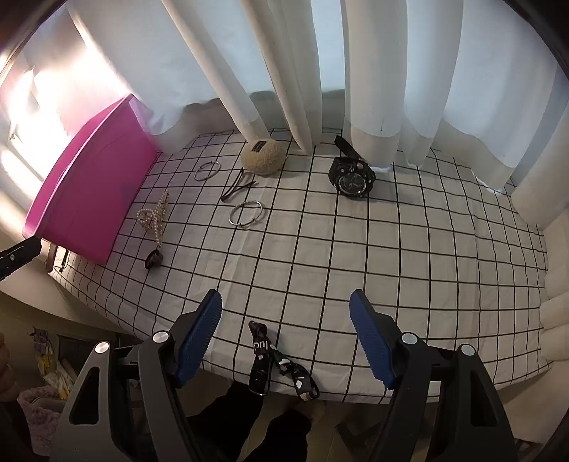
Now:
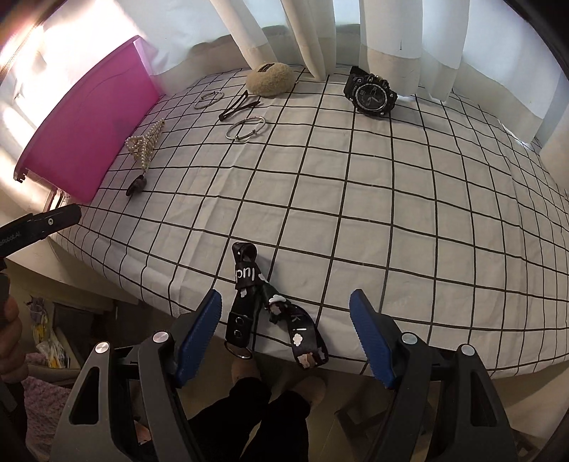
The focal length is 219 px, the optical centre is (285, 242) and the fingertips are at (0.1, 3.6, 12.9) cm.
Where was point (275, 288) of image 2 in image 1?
[282, 352]
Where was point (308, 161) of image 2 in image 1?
[300, 251]
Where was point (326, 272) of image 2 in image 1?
[315, 339]
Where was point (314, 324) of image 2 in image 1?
[309, 374]
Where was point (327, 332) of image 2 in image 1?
[318, 377]
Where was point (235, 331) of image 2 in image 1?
[255, 379]
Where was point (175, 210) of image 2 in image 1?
[196, 289]
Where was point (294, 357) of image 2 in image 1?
[297, 394]
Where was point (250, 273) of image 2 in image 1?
[265, 345]
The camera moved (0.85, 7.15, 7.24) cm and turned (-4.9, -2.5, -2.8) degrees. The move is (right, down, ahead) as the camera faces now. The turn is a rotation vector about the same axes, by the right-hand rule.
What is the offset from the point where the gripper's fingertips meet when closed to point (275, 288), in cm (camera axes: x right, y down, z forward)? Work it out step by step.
Same point in image 1: (282, 352)
Lens distortion: too large to triangulate
Depth ~ 17.4 cm
Right of the camera = (x - centre x) * depth / focal length = (275 - 285) * 17.4 / 219 = -0.8 cm
Down from the camera = (y - centre y) * depth / focal length = (288 - 242) * 17.4 / 219 = 3.7 cm
From the fingertips = (right, down, depth) - fingertips = (-0.8, 3.7, 17.4) - (0.1, 3.6, 12.9) = (-0.9, 0.1, 4.5) cm
Is that point where the fingertips would close? no
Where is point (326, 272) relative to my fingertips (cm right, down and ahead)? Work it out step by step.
Same point in image 1: (315, 339)
Lens distortion: too large to triangulate
Depth ~ 17.2 cm
Right of the camera = (x - centre x) * depth / focal length = (326 - 285) * 17.2 / 219 = 3.2 cm
Down from the camera = (y - centre y) * depth / focal length = (272 - 242) * 17.2 / 219 = 2.4 cm
From the fingertips = (right, down, depth) - fingertips = (3.2, 2.4, 17.2) - (0.1, 3.6, 12.9) = (3.1, -1.2, 4.3) cm
Is that point where the fingertips would close? no
